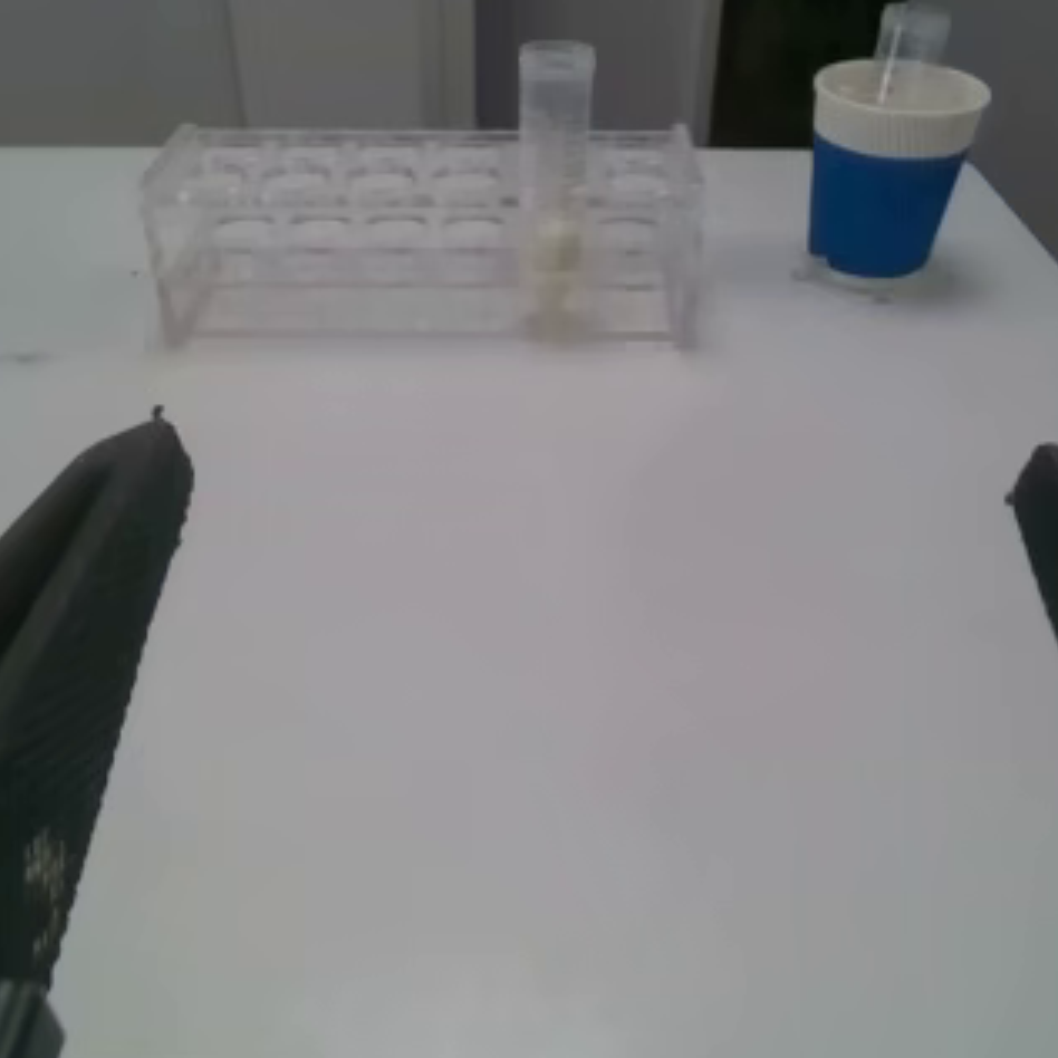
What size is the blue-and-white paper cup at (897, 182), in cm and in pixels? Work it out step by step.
Real size ≈ 9.4 cm
Edges: (894, 274), (903, 67)
Size in the image = √((903 - 894)² + (274 - 67)²) = 207 px
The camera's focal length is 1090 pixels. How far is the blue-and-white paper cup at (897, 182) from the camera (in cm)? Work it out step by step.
Depth = focal length × real size / size in the image = 1090 × 9.4 / 207 = 49.5 cm
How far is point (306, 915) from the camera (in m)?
0.271
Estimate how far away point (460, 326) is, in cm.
49.1
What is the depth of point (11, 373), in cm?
47.1
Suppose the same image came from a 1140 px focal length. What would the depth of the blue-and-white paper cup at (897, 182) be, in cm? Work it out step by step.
Depth = focal length × real size / size in the image = 1140 × 9.4 / 207 = 51.8 cm
